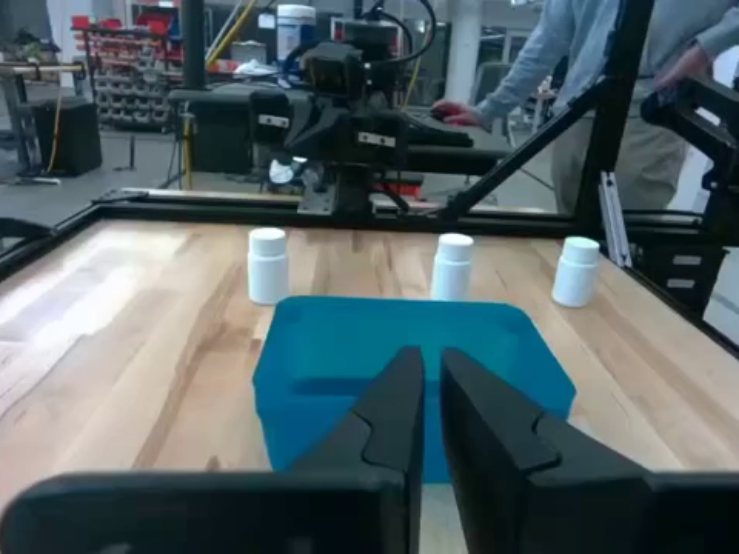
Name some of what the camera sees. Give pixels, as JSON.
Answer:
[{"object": "person", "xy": [584, 63]}]

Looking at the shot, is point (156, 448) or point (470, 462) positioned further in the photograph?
point (156, 448)

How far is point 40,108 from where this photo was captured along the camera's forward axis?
3521mm

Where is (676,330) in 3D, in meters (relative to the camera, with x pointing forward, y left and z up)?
(0.617, -0.392, -0.068)

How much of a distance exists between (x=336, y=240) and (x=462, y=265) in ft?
1.03

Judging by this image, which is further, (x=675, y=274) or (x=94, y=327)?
(x=675, y=274)

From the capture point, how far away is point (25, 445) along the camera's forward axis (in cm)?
38.9

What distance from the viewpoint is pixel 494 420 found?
70 millimetres

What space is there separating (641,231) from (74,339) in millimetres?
919

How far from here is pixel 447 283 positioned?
2.133 ft

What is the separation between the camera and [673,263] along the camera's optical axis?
944 millimetres

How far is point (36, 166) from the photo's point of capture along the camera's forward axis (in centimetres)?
348.9

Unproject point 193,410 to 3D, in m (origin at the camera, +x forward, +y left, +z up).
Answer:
(0.438, 0.153, -0.116)

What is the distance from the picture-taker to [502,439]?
65 millimetres

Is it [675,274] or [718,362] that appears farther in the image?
[675,274]

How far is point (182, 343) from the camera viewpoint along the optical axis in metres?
0.54

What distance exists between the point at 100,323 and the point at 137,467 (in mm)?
248

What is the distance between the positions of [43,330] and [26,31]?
436.9cm
